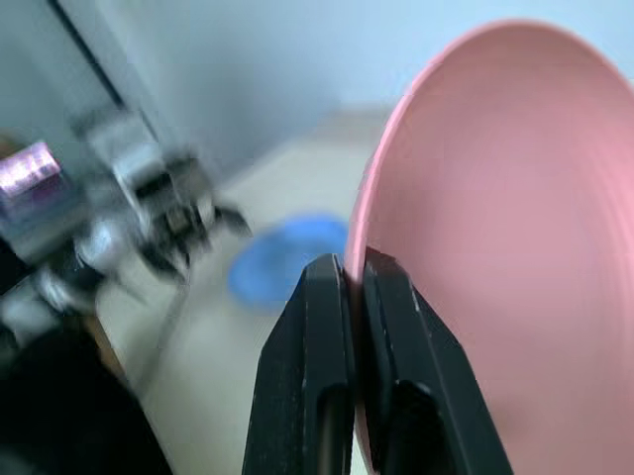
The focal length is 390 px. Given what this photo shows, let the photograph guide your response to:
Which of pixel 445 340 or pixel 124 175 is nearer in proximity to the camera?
pixel 445 340

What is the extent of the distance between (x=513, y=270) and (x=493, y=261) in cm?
1.1

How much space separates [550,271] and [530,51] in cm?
8.1

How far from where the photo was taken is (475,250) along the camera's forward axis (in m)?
0.131

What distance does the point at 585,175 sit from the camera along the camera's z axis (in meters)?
0.164

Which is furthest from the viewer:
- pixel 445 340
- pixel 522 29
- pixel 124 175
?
pixel 124 175

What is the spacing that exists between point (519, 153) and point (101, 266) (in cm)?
44.7

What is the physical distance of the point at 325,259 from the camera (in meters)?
0.084

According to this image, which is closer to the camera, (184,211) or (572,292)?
(572,292)

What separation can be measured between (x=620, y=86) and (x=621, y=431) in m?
0.131

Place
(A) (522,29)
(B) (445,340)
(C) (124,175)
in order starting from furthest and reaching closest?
1. (C) (124,175)
2. (A) (522,29)
3. (B) (445,340)

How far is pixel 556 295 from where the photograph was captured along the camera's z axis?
150mm

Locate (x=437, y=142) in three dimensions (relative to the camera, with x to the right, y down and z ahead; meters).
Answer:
(0.039, -0.029, 0.120)

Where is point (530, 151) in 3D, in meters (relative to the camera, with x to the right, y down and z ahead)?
(0.086, -0.033, 0.152)

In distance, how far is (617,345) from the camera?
15.3cm

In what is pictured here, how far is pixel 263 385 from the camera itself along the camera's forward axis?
62 mm

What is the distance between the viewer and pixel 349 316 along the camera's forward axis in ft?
0.232

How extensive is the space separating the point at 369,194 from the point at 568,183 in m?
0.122

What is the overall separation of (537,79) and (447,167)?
0.055 meters

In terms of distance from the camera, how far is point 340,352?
0.204 feet

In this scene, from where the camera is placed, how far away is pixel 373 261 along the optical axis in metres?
0.082

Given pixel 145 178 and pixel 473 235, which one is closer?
pixel 473 235

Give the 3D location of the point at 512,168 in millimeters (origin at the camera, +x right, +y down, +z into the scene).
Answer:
(76, -25, 146)
